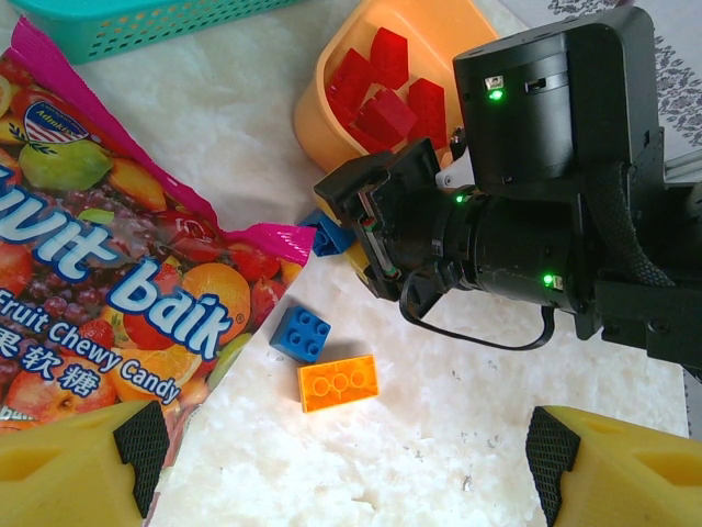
Does a forward move of 30 centimetres leave the gripper's fingertips short of the yellow lego at column 344, row 381? Format: JSON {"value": false}
As seen in the frame, should the red lego at column 388, row 48 be carried up or down to reach the yellow lego at column 344, row 381? Format: JSON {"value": "down"}
what's the camera-frame offset from the blue lego at column 301, row 334 to the yellow lego at column 344, row 381 (left/right, up/down, forward/back)? (in cm) Count left and up and forward as positive. Format: JSON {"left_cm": -3.1, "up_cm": -3.6, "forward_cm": 1.0}
In which horizontal direction in the image should the gripper be moved to line up with the red lego at column 388, row 48? Format: JSON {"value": "right"}
